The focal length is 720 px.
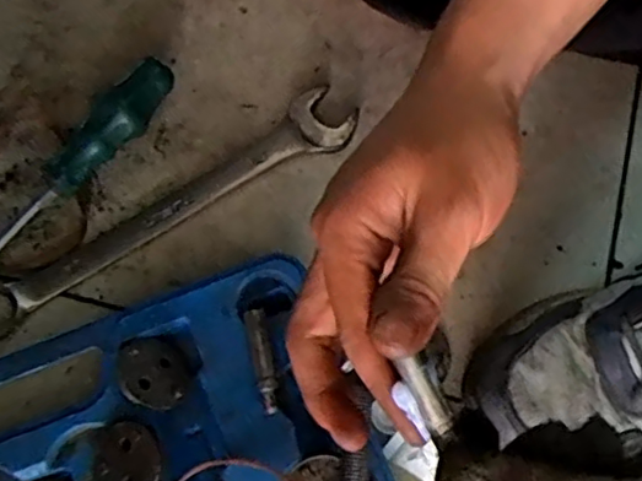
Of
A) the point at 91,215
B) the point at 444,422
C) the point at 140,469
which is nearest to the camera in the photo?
the point at 444,422

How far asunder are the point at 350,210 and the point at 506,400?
0.17 meters

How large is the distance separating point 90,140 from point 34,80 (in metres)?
0.07

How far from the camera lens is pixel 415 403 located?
0.819 ft

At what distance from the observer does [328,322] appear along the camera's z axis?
11.21 inches

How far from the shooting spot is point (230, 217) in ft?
1.43

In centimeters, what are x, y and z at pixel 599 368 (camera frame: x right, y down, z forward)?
(14.1, 6.5, 36.8)

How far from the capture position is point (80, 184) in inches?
16.56

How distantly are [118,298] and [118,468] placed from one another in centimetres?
10.0

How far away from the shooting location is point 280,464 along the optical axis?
1.216 feet

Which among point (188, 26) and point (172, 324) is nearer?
point (172, 324)

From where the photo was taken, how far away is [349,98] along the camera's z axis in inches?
18.09

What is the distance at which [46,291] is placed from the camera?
1.365 feet

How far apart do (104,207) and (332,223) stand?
219 mm

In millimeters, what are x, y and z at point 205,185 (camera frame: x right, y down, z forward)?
(-70, -33, 437)

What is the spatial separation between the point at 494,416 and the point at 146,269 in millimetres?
212

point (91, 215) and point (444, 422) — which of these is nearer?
point (444, 422)

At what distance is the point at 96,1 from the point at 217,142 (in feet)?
0.42

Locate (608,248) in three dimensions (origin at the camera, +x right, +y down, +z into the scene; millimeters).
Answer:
(173, 5, 438)

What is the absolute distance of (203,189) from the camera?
43.6cm

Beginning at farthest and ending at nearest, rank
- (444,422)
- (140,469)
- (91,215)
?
1. (91,215)
2. (140,469)
3. (444,422)

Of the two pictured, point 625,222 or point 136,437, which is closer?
point 136,437

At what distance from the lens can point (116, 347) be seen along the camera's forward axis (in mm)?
387
